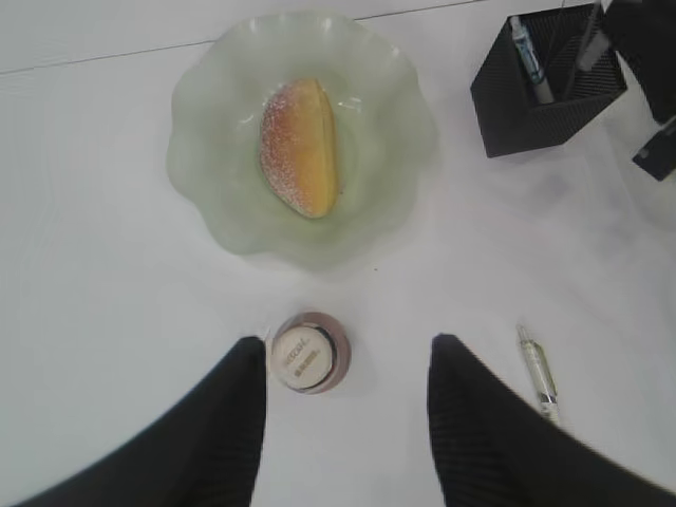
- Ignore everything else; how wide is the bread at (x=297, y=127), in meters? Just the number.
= 0.060
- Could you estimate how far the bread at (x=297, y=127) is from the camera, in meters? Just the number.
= 0.411
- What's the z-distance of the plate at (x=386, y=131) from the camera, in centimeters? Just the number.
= 46.0
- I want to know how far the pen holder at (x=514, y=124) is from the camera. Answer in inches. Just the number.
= 15.8
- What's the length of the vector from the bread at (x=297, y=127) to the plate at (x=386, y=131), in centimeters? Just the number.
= 9.0
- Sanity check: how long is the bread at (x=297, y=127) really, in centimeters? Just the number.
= 10.9
